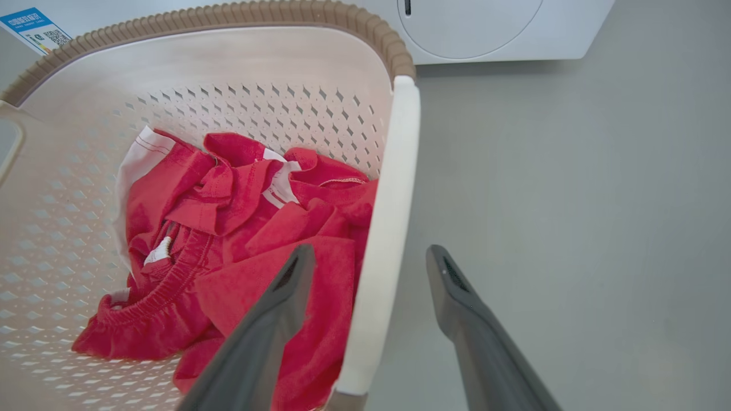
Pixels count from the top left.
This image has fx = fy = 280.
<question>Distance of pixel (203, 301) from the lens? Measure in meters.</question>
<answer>0.188 meters</answer>
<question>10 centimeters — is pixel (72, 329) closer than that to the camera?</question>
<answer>no</answer>
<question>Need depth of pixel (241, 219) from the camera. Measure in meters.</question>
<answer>0.210 meters</answer>
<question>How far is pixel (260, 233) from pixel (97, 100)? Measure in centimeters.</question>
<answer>14.2 centimeters</answer>
